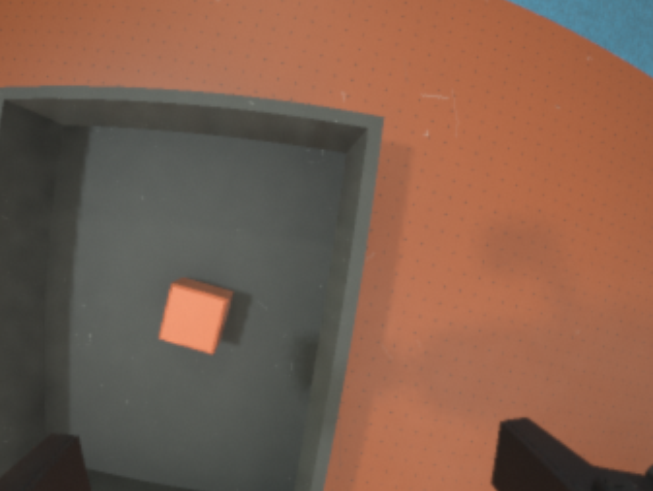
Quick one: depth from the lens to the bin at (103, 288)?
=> 245 mm.
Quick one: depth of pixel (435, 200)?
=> 264 mm.
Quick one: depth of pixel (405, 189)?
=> 262 mm.
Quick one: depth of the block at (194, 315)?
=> 221 mm.
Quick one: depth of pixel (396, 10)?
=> 257 mm.
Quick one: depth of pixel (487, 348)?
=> 271 mm.
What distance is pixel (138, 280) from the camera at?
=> 247 mm.
